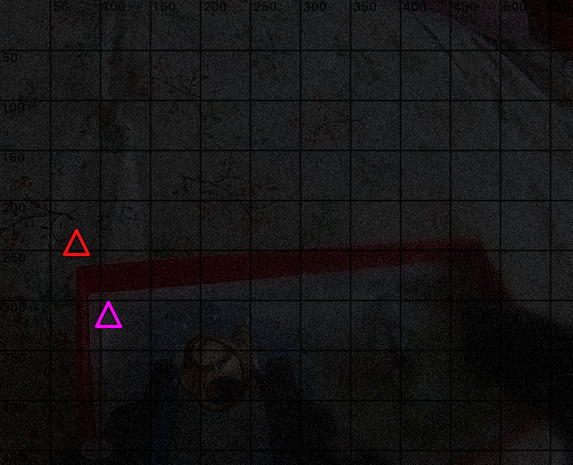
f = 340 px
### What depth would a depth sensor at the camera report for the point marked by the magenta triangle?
Approx. 12.9cm.

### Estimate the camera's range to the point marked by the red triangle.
Approx. 18.1cm.

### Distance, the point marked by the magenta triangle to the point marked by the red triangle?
Approx. 7.0cm.

